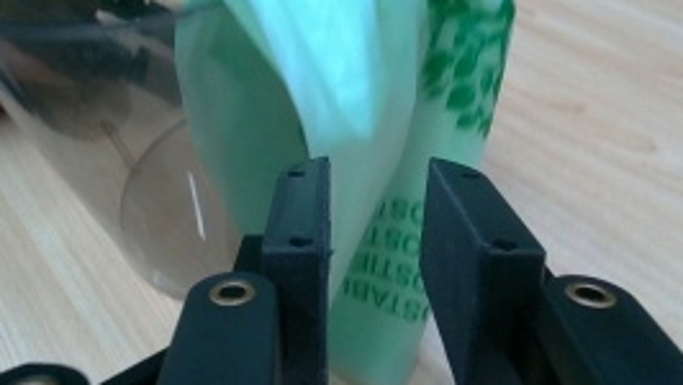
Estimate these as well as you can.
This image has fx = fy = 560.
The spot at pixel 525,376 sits 7.9 cm from the camera.
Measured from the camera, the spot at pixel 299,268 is 7.5 cm away.
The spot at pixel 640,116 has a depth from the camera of 31.0 cm.
